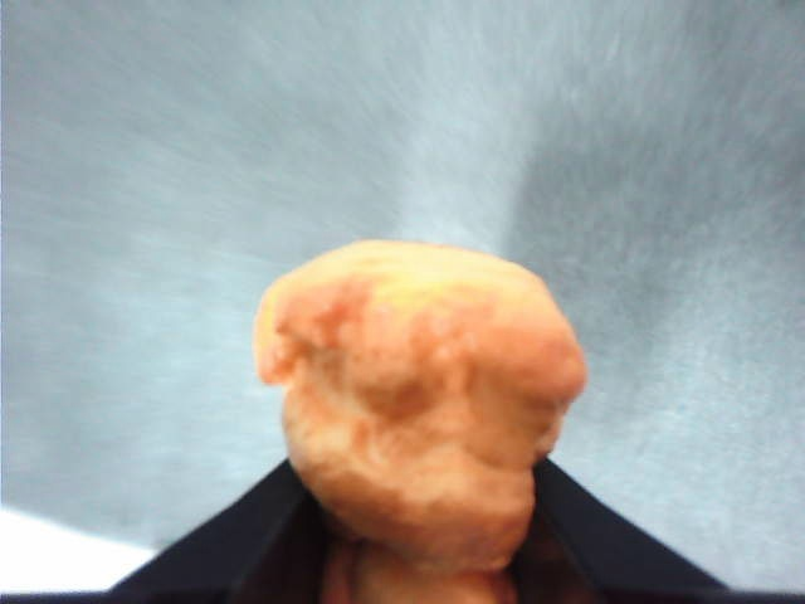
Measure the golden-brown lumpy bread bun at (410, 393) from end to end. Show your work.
Real span ≈ 4.7 cm
Endpoints: (255, 334), (550, 448)
Span in the image = √((550 - 255)² + (448 - 334)²) = 316 px
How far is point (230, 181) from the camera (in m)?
0.235
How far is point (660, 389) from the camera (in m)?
0.205
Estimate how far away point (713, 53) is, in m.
0.190
